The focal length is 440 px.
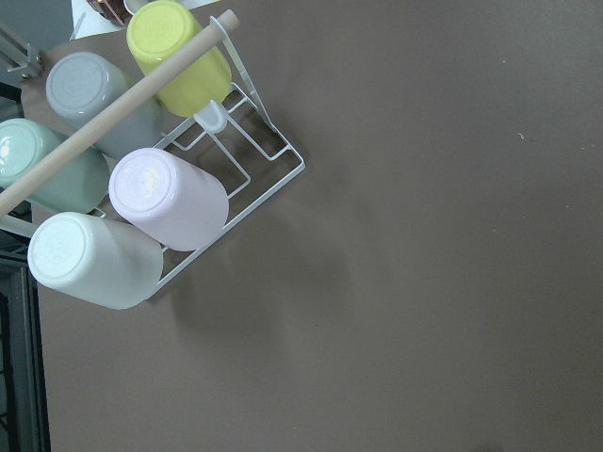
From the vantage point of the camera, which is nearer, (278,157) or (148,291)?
(148,291)

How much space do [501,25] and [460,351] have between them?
353 millimetres

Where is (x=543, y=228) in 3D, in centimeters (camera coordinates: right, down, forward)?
(23.6, 0.0, 42.8)

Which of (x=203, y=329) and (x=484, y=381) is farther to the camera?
(x=203, y=329)

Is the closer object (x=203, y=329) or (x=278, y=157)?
(x=203, y=329)

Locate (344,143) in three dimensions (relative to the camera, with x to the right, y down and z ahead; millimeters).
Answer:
(46, -92, 475)

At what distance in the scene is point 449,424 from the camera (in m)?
0.401

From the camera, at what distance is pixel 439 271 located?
43.2 cm

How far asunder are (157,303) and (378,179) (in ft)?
0.876

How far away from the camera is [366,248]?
44.7 cm

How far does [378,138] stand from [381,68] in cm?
8.4

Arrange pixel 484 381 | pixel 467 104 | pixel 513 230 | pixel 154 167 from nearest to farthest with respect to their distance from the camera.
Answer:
pixel 154 167 → pixel 484 381 → pixel 513 230 → pixel 467 104

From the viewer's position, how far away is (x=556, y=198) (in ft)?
1.421

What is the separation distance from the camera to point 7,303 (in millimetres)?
1263

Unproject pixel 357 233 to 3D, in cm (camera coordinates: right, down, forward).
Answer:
(5.7, 0.5, 45.2)

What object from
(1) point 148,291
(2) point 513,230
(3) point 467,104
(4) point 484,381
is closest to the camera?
(1) point 148,291

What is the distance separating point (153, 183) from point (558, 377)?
388mm

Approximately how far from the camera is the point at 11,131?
1.115 feet

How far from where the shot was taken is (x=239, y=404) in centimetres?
43.0

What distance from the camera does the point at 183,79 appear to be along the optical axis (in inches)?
14.68

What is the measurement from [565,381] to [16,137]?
51.0 centimetres

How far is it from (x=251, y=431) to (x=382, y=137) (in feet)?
1.072

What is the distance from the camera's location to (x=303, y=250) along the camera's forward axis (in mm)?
455
